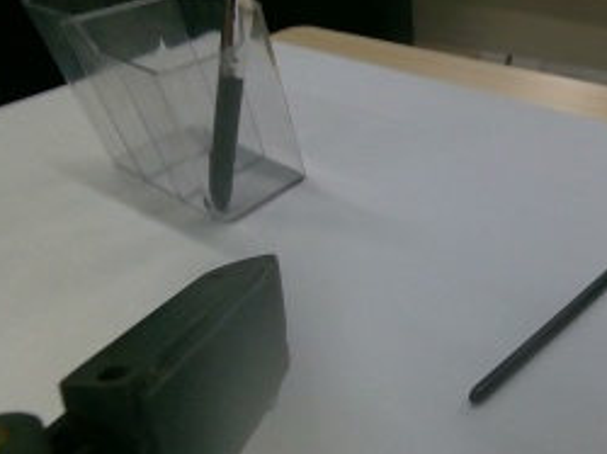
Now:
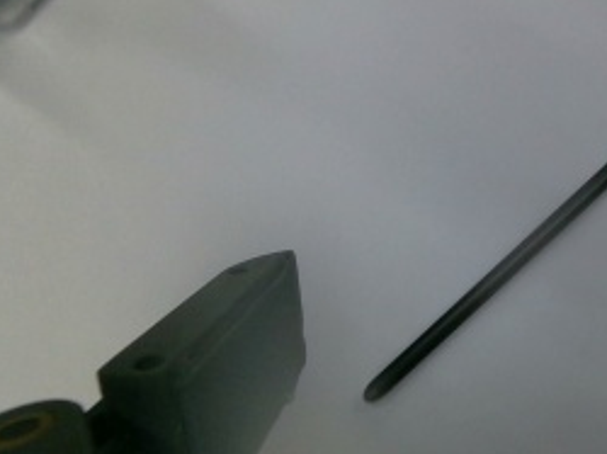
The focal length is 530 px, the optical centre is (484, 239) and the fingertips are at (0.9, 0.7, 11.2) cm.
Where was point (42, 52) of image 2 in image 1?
[245, 232]
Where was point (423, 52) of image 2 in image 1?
[487, 217]
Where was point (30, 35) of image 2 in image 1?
[241, 225]
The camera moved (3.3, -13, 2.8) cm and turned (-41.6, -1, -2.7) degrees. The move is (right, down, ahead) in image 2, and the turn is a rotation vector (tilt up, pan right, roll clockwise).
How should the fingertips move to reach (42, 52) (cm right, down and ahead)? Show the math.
Match in image 1: (245, 232)
Lens distortion: small
With the camera's turn undone = (245, 232) rotated by (41.6, 1, 2.7) degrees = (184, -260)
Shift in y = -260 - 52 = -312 px
Pixels from centre = -260 - 239 = -499 px
Depth = (focal length · move down - pixels from centre · move ahead) / shift = (530 · (-13) - (-499) · 2.8) / (-312) = (-6890 - (-1397.2)) / (-312) = -5492.8 / (-312) = 17.6 cm
Right of the camera ≈ -14.9 cm
Down from the camera ≈ -6.3 cm
Offset = (right, down, depth) - fingertips = (-14.9, -6.3, 17.6) - (0.9, 0.7, 11.2) = (-15.8, -7.0, 6.4) cm
Between the fingers? no
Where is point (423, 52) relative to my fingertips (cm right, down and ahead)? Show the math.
Match in image 1: (487, 217)
Lens distortion: small
With the camera's turn undone = (487, 217) rotated by (41.6, 1, 2.7) degrees = (513, -272)
Shift in y = -272 - 52 = -324 px
Pixels from centre = -272 - 239 = -511 px
Depth = (focal length · move down - pixels from centre · move ahead) / shift = (530 · (-13) - (-511) · 2.8) / (-324) = (-6890 - (-1430.8)) / (-324) = -5459.2 / (-324) = 16.8 cm
Right of the camera = (x - centre x) · depth / focal length = (423 - 484) · 16.8 / 530 = -1.9 cm
Down from the camera = (y - centre y) · depth / focal length = (52 - 239) · 16.8 / 530 = -5.9 cm
Offset = (right, down, depth) - fingertips = (-1.9, -5.9, 16.8) - (0.9, 0.7, 11.2) = (-2.8, -6.6, 5.6) cm
Between the fingers? no
